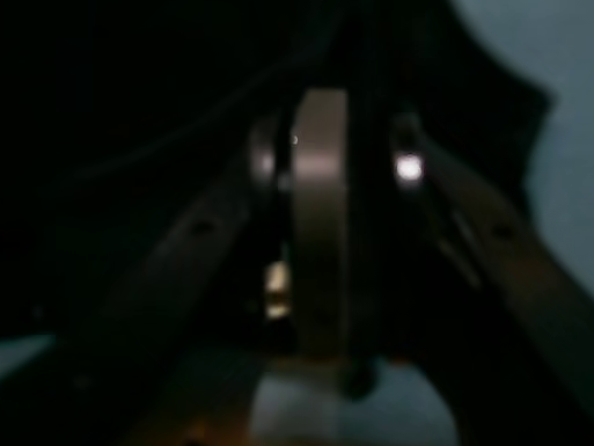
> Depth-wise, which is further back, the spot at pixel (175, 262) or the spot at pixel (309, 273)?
The spot at pixel (309, 273)
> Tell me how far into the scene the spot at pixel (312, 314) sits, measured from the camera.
103 mm
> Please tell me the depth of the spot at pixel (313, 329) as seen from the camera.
104 mm
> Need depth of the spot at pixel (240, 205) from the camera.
88 mm
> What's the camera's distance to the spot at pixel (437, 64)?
202 mm
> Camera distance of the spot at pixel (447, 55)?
202 mm
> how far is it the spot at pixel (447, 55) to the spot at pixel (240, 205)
138 mm
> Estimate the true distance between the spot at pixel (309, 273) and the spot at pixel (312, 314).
7 mm
